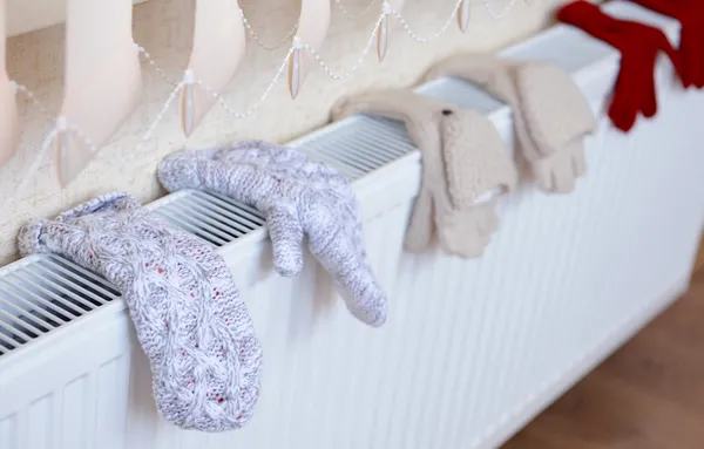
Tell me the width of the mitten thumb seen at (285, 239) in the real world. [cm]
2.7 centimetres
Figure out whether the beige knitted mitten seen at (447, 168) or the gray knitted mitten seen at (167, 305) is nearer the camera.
the gray knitted mitten
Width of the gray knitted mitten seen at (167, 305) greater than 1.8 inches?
yep
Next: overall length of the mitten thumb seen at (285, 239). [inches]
2.4 inches
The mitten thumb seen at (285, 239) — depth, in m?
1.357 metres
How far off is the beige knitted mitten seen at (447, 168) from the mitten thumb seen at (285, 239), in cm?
25.8 centimetres
